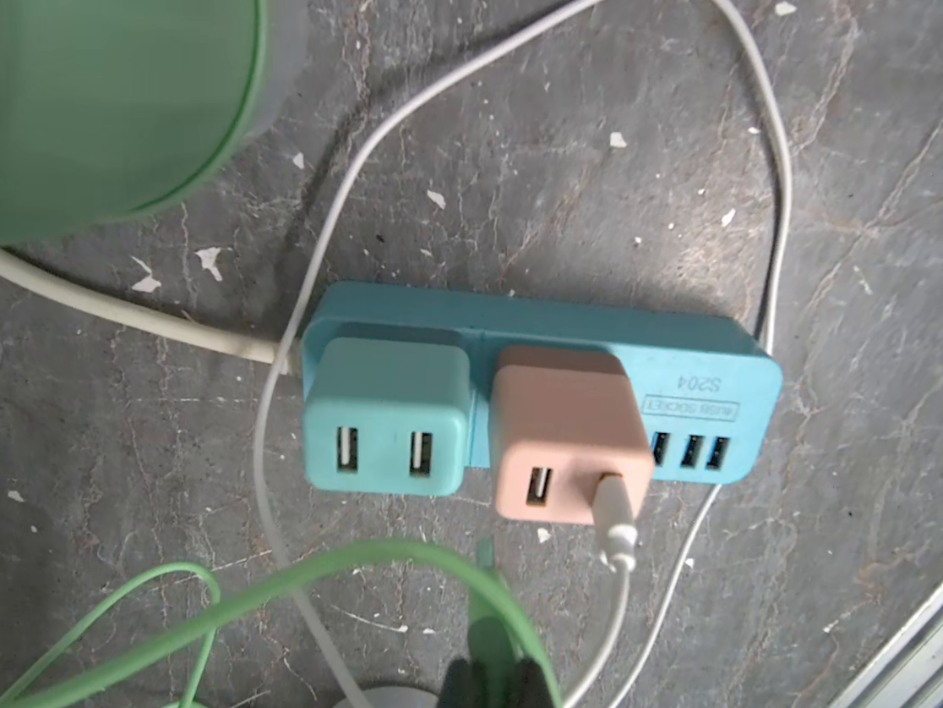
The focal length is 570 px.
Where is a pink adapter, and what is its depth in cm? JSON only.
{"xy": [565, 419], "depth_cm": 14.7}
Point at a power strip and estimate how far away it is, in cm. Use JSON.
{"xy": [402, 348], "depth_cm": 15.5}
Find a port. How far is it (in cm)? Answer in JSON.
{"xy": [419, 436], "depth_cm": 14.1}
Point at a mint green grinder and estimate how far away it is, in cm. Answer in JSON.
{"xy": [13, 35], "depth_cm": 6.8}
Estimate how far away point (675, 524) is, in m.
0.253
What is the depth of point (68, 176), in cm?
8.1
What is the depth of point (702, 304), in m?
0.210
